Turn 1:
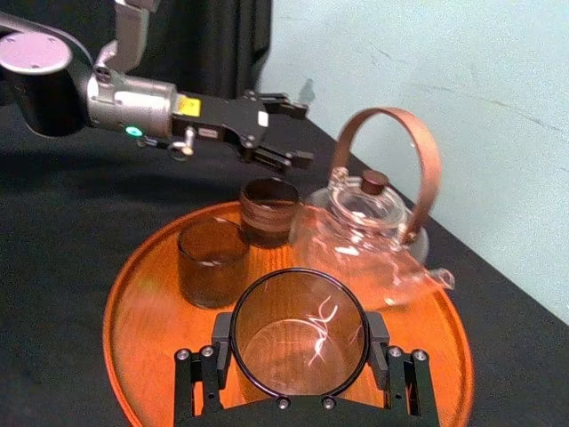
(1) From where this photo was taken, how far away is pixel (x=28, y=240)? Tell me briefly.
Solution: About 371 mm from the camera.
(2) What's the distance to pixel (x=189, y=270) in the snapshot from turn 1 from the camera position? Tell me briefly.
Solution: 306 mm, roughly.
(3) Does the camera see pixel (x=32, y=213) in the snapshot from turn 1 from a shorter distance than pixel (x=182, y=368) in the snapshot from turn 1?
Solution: no
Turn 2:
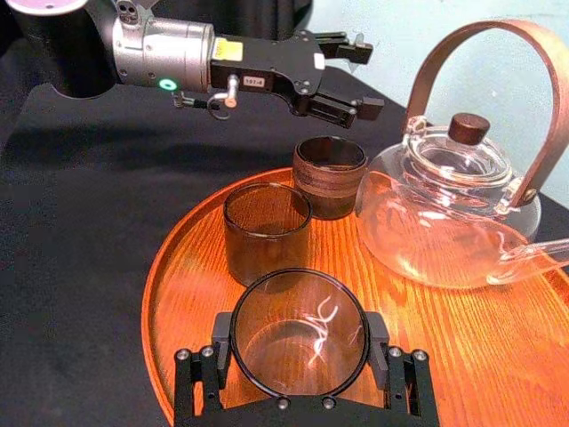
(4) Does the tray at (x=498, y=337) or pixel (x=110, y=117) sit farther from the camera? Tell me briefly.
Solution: Farther: pixel (x=110, y=117)
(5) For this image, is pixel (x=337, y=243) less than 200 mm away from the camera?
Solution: no
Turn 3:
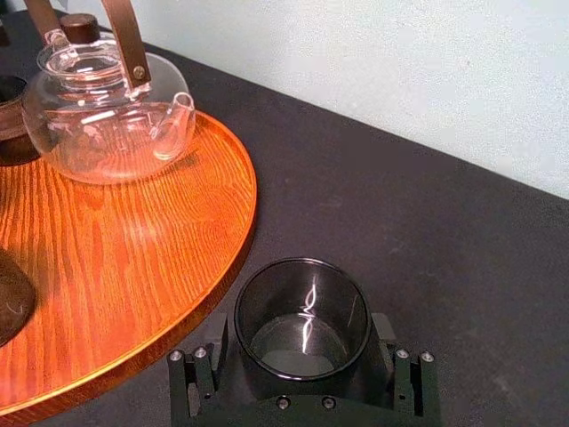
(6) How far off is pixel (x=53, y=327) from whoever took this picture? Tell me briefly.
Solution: Estimated at 218 mm.
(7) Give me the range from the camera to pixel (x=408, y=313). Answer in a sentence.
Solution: It's roughly 234 mm from the lens.
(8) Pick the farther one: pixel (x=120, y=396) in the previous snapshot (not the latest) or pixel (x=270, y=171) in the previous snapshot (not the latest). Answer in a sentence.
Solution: It would be pixel (x=270, y=171) in the previous snapshot (not the latest).
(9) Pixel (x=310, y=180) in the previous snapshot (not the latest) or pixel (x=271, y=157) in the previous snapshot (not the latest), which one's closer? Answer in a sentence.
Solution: It looks like pixel (x=310, y=180) in the previous snapshot (not the latest) is nearer.
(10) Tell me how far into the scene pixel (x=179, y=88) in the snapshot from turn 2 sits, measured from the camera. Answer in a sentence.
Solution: The depth is 304 mm.
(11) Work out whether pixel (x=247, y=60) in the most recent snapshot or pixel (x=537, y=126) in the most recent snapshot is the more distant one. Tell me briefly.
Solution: Probably pixel (x=247, y=60) in the most recent snapshot.
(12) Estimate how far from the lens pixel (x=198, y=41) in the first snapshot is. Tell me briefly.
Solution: About 938 mm.
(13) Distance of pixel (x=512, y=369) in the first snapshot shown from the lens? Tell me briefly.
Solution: Depth: 325 mm.
